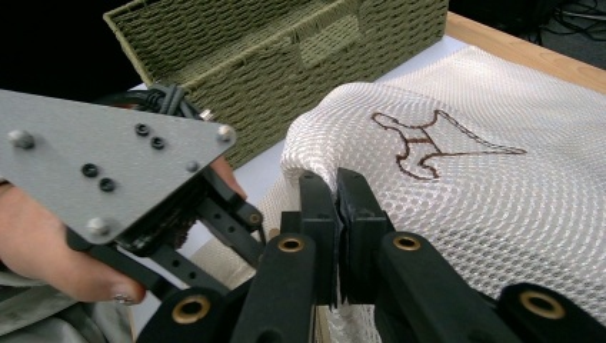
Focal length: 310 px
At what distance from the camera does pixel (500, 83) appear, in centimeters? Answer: Depth: 34.6 cm.
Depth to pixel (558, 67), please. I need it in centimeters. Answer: It's 38.7 cm away.
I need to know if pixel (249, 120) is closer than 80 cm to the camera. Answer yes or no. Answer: yes
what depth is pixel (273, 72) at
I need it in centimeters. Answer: 31.7 cm, roughly.
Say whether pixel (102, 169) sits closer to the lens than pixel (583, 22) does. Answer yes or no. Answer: yes
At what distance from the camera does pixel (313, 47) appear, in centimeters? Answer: Pixel (313, 47) sits about 34.6 cm away.
